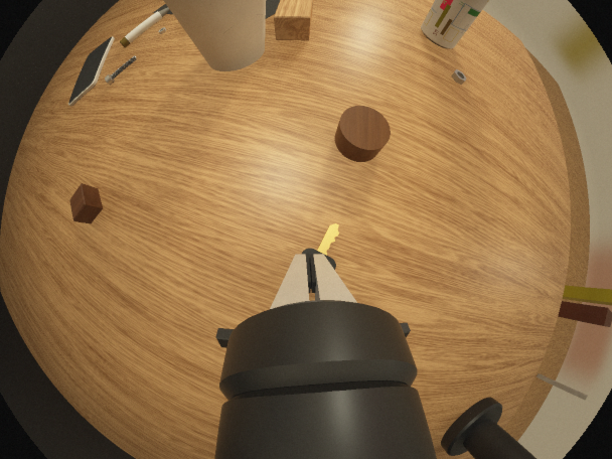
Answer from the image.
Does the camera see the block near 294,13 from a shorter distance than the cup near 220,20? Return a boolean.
false
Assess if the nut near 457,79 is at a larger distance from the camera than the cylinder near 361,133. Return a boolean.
true
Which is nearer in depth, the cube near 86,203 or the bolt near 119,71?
the cube
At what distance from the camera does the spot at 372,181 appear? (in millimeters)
approx. 150 millimeters
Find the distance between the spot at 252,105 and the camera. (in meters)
approx. 0.152 meters
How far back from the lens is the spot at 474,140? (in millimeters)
approx. 158 millimeters
